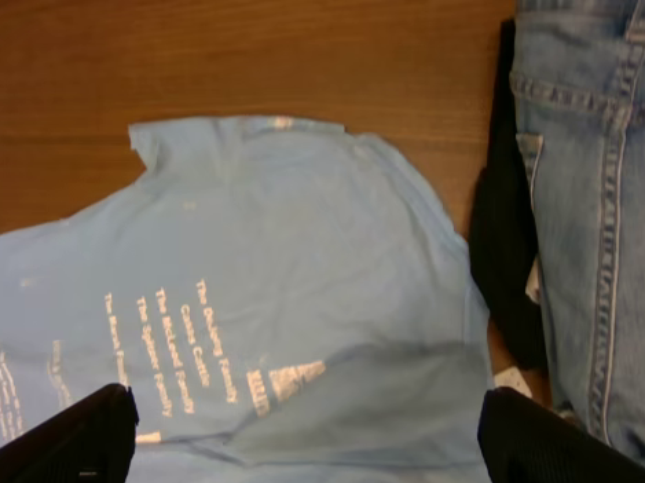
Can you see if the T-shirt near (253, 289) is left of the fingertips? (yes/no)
yes
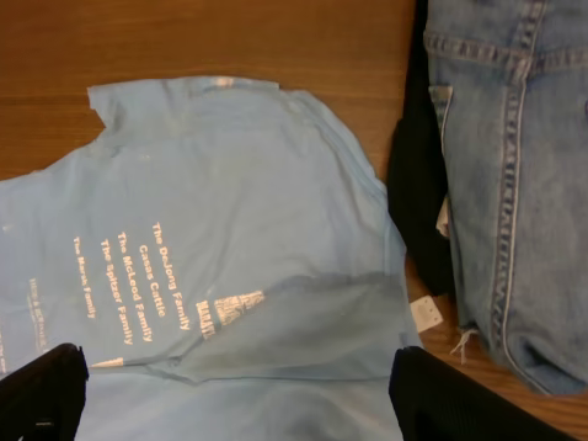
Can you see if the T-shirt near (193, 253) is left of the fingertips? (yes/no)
yes
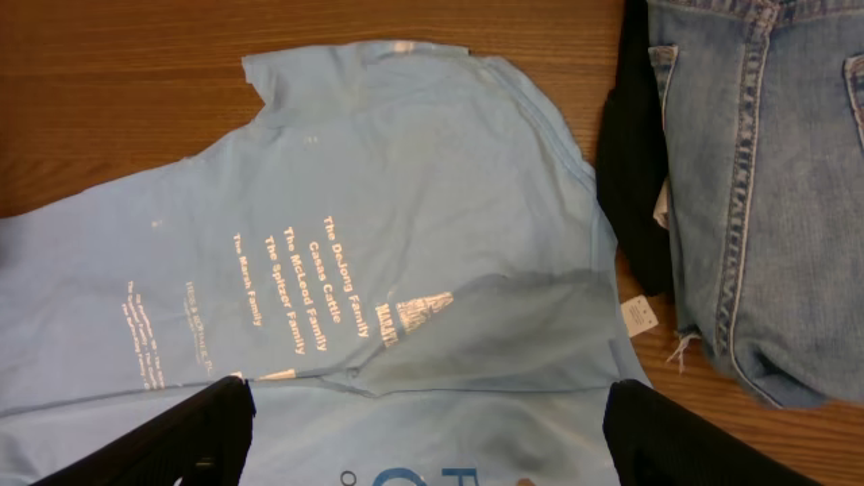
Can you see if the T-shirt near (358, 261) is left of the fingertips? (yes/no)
yes
